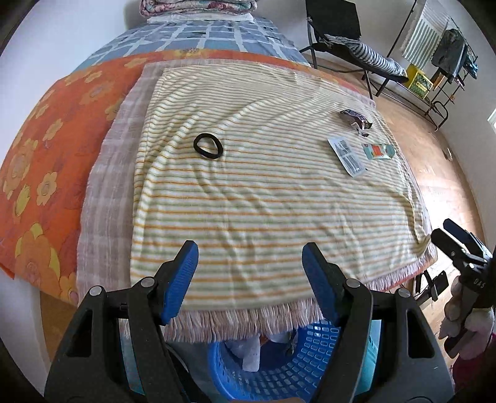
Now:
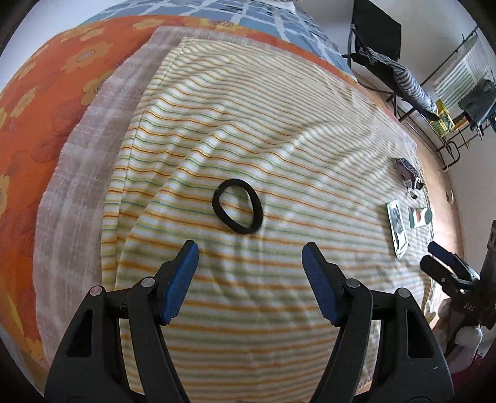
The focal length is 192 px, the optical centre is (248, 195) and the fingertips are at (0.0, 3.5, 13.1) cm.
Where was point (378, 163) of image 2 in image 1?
[319, 115]
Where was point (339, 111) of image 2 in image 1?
[280, 89]
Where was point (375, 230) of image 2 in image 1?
[319, 156]
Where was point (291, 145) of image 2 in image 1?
[238, 114]
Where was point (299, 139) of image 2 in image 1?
[244, 110]
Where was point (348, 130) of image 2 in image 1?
[288, 99]
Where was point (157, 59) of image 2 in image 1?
[151, 86]
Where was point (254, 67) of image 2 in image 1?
[214, 77]
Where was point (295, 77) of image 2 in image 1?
[244, 76]
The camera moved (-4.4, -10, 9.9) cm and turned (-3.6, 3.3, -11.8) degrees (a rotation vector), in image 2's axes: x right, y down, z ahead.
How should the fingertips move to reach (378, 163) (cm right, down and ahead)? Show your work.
In image 1: (319, 115)
Lens distortion: too large to triangulate
Depth ≈ 24.1 cm
Right of the camera ≈ 19.8 cm
Down from the camera ≈ -5.0 cm
From the fingertips = (right, down, depth) - fingertips = (19.8, -5.0, 24.1) - (0.0, 3.5, 13.1) = (19.8, -8.5, 11.0) cm
Is that point where the fingertips would close? no
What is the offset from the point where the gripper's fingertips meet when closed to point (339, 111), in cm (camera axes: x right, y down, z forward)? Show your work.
In image 1: (280, 89)
Lens distortion: too large to triangulate
Depth ≈ 24.9 cm
Right of the camera ≈ 13.9 cm
Down from the camera ≈ -12.9 cm
From the fingertips = (right, down, depth) - fingertips = (13.9, -12.9, 24.9) - (0.0, 3.5, 13.1) = (13.9, -16.4, 11.8) cm
Is that point where the fingertips would close? no
